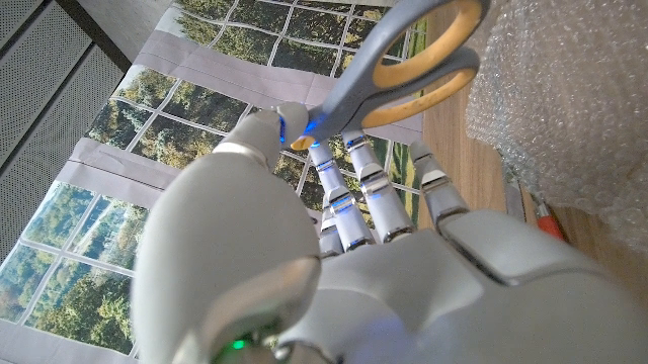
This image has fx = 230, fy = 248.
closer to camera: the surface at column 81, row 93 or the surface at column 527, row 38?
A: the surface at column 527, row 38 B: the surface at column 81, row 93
A
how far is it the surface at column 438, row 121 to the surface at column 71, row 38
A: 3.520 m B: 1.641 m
B
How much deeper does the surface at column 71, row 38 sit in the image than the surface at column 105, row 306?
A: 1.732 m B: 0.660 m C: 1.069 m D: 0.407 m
B
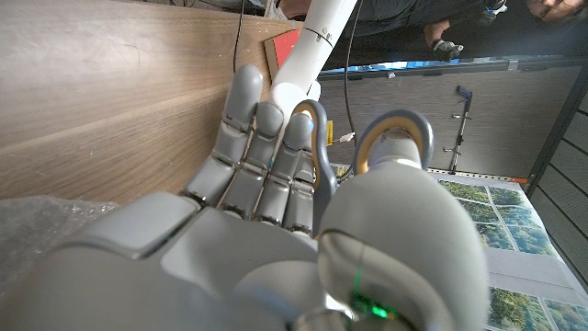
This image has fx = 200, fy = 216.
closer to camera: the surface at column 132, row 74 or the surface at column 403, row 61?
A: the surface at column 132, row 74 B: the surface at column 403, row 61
A
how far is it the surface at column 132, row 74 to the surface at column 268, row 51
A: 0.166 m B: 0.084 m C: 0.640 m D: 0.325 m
D
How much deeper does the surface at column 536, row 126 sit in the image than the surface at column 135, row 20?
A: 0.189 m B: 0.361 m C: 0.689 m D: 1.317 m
D
